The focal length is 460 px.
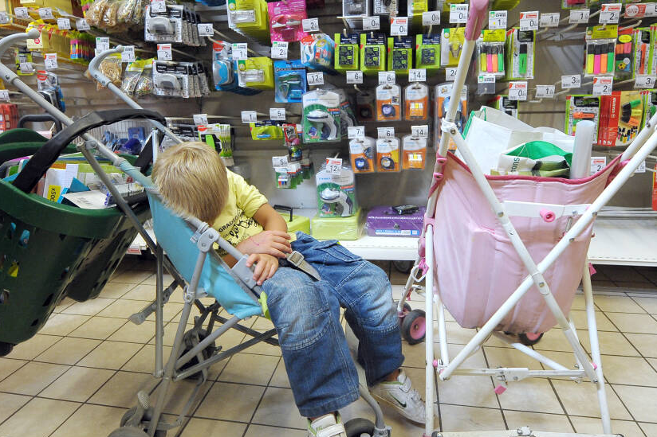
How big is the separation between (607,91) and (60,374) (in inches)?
108

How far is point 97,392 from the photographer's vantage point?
166 cm

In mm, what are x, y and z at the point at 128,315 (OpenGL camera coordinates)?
(-1011, -488, -2291)

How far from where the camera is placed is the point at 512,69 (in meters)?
2.35

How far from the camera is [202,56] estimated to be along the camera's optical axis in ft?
9.74

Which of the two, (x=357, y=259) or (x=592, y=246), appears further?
(x=592, y=246)

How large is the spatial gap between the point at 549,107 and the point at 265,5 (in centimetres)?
177

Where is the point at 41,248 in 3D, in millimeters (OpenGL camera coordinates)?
(-729, -76, -1125)

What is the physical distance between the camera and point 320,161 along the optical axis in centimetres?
305

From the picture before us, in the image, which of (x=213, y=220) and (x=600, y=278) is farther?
(x=600, y=278)

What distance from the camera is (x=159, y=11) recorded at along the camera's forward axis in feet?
7.76

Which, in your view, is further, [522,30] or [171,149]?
[522,30]

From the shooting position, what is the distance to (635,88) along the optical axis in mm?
2487

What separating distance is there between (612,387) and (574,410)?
23 centimetres

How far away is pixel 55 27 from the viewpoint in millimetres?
2607

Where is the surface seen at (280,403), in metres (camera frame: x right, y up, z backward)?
(-0.17, -0.64, -1.63)

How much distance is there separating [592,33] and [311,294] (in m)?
2.11

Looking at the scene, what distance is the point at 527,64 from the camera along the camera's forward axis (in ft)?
7.66

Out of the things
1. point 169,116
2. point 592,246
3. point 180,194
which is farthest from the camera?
point 169,116

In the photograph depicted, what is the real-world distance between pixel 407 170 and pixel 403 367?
1.54 metres

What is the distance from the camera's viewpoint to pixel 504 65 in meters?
2.35

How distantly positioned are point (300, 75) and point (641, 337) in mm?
1958

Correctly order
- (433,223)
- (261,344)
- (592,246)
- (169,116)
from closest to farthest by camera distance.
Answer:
(433,223) < (261,344) < (592,246) < (169,116)
